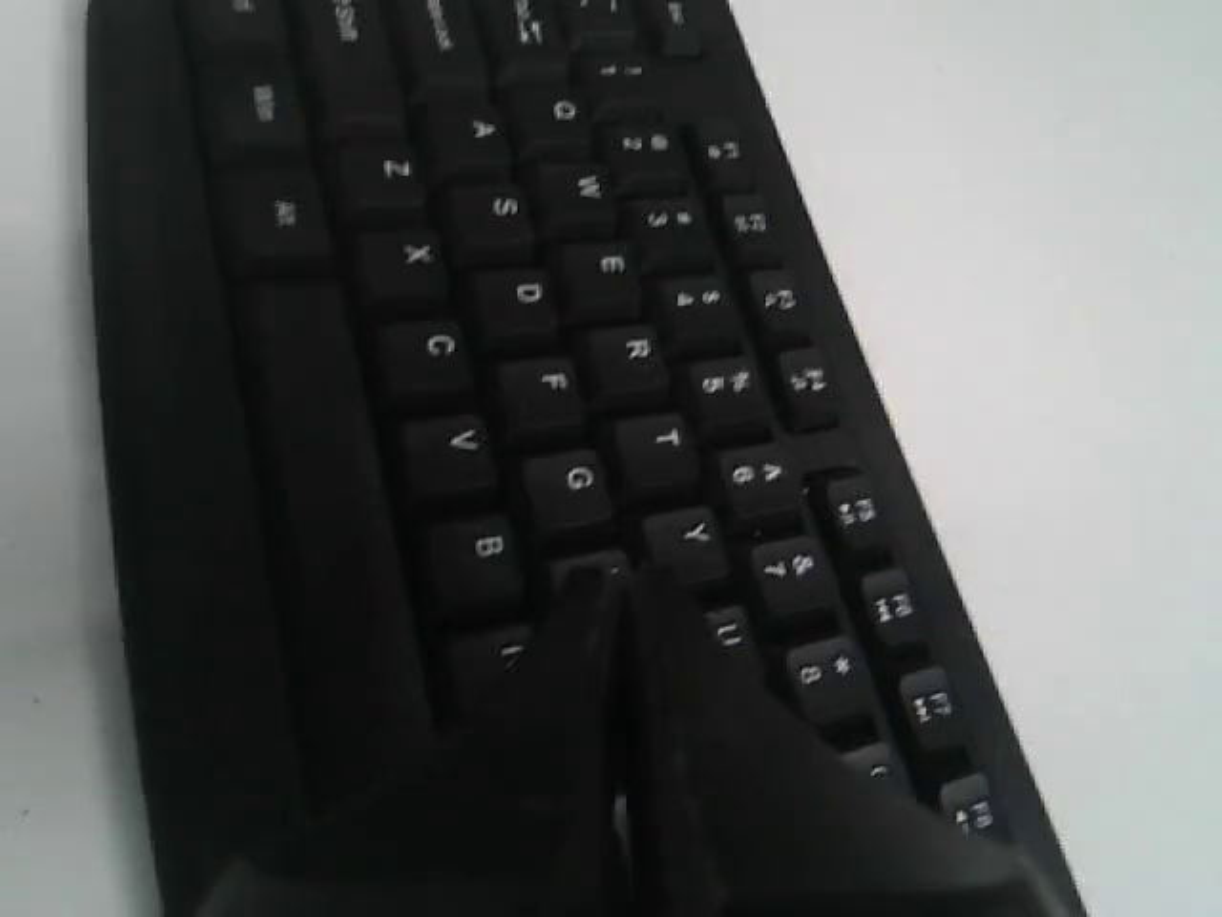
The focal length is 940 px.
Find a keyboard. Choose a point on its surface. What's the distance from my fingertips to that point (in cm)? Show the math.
Where the fingertips would meet: pixel (621, 683), depth ~ 12.0 cm
Keyboard: pixel (472, 316), depth ~ 17.0 cm
Forward = object depth - fingertip depth = 17.0 - 12.0 = 5.0 cm
Right of the fingertips ~ -2.6 cm
Down from the fingertips ~ -5.2 cm
Total distance = sqrt(forward**2 + right**2 + down**2) = sqrt(5.0**2 + (-2.6)**2 + (-5.2)**2) = 7.7 cm
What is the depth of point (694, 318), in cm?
18.6
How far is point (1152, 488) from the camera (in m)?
0.25
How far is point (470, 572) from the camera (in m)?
0.15
